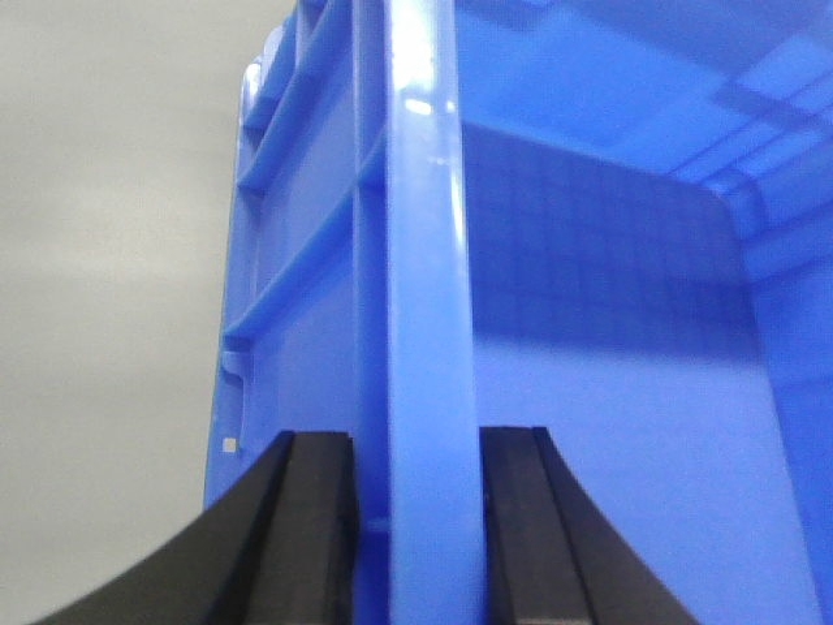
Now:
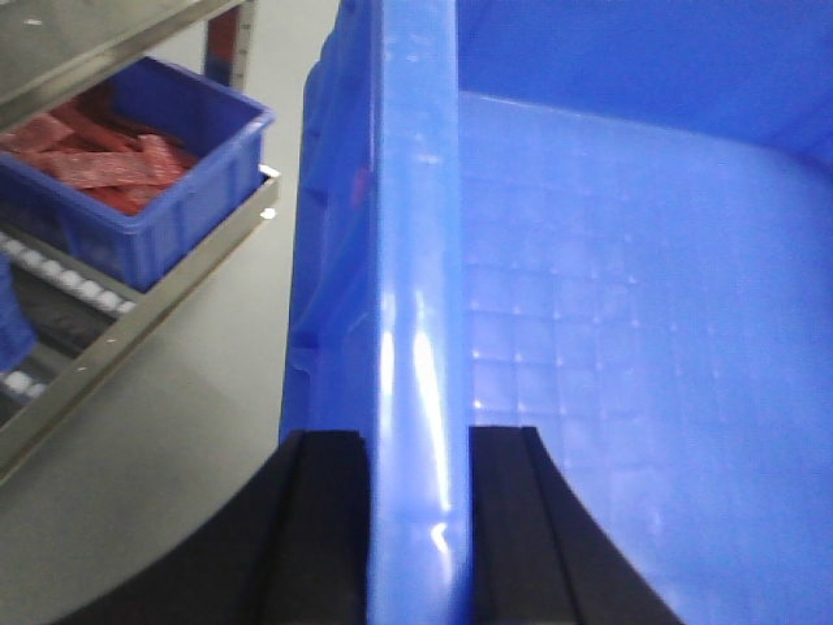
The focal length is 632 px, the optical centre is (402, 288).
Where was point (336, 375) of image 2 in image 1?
[269, 389]
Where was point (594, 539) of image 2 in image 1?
on the gripper
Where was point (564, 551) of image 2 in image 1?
on the gripper
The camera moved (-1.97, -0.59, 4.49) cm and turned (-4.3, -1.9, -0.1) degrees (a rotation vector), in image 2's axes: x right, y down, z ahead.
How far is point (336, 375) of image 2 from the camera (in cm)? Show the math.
Match in image 1: (269, 389)
Lens distortion: small
With the camera's turn undone = (269, 389) rotated by (4.3, 1.9, 0.1) degrees = (292, 340)
Disparity in x = 292 − 336 = -44 px
Pixels from centre = 292 − 402 = -110 px
Depth = (focal length × move right − pixels from centre × move ahead) / disparity = (632 × (-1.97) − (-110) × 4.49) / (-44) = (-1245.04 − (-493.9)) / (-44) = -751.14 / (-44) = 17.1 cm
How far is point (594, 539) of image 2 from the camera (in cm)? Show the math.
Match in image 1: it moves with the camera, so can't triangulate
Depth ≈ 7.9 cm
